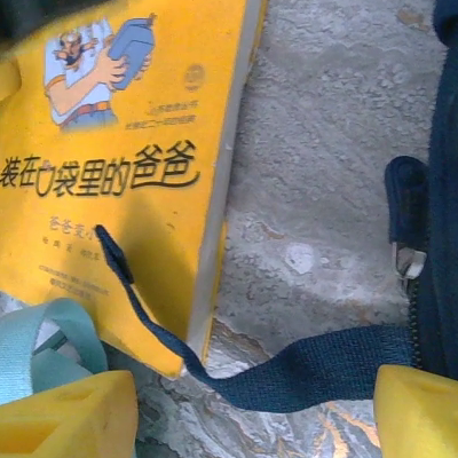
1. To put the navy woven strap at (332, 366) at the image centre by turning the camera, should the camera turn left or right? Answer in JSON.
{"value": "right"}
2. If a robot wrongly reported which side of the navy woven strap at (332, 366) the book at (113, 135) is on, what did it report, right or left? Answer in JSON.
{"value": "right"}
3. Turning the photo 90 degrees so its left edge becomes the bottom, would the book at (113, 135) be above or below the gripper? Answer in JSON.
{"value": "below"}
